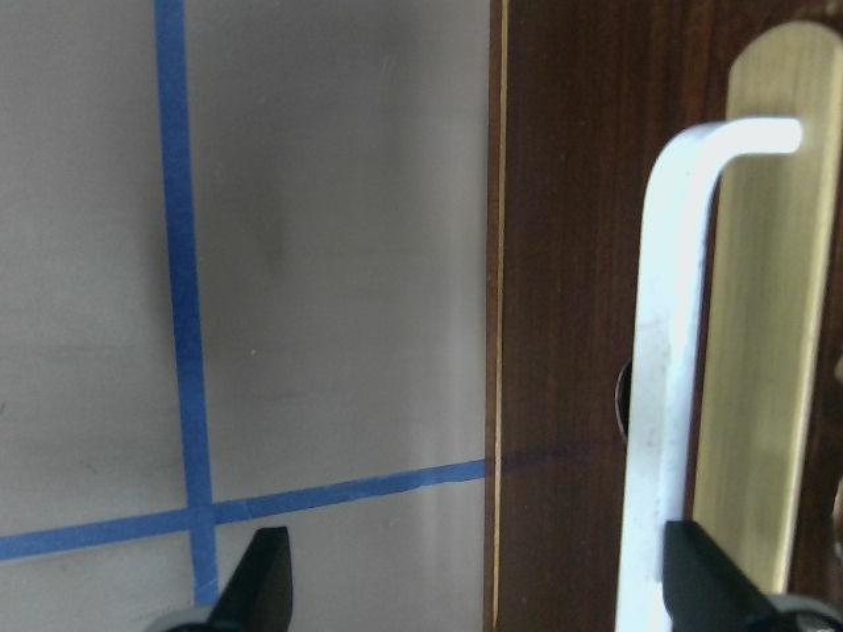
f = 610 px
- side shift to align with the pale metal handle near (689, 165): Right: 43 mm
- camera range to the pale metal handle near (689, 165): 128 mm
